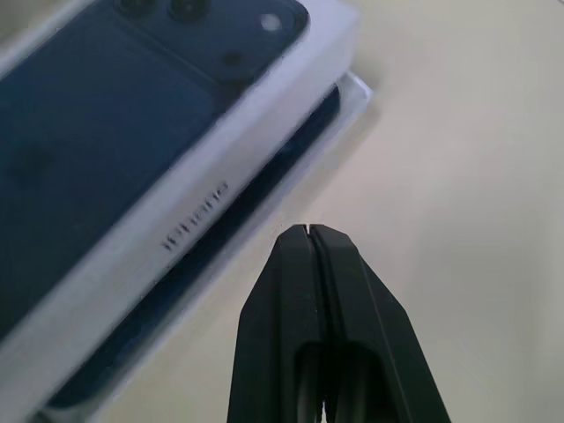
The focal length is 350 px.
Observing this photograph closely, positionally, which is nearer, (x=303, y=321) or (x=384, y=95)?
(x=303, y=321)

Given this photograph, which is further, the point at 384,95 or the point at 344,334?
the point at 384,95

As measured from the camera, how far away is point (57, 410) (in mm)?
116

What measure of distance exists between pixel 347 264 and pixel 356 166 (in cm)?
9.7

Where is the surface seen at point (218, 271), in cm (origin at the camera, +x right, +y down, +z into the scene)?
(-2.4, 2.4, 14.0)

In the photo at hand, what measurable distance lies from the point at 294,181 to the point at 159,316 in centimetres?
7.7

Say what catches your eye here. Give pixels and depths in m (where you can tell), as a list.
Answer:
- box [354, 86]: 0.163 m
- phone [264, 180]

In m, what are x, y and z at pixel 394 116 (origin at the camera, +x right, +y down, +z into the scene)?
(0.057, -0.046, 0.167)

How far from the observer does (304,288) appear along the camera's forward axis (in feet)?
0.22

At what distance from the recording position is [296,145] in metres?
0.15

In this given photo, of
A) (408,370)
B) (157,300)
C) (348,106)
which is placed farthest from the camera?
(348,106)

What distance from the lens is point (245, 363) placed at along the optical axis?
5.7 centimetres

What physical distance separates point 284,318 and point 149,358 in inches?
3.66

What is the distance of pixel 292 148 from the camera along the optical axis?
0.15 m

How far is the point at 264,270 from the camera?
0.08m

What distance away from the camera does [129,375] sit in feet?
0.41

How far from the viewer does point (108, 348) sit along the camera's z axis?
12.1 cm

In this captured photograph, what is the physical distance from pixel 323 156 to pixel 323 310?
10.5 cm
